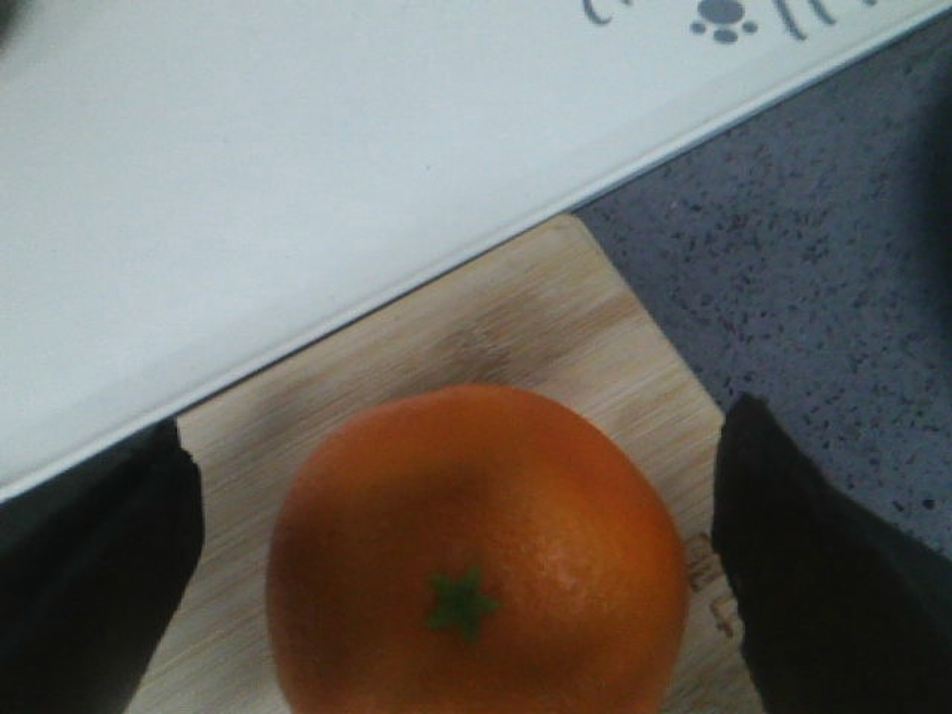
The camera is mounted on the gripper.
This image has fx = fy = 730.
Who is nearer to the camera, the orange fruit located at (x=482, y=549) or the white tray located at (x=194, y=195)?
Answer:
orange fruit
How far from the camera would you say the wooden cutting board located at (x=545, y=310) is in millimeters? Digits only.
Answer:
185
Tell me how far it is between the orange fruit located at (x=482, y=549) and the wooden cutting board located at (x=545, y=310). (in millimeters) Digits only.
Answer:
88
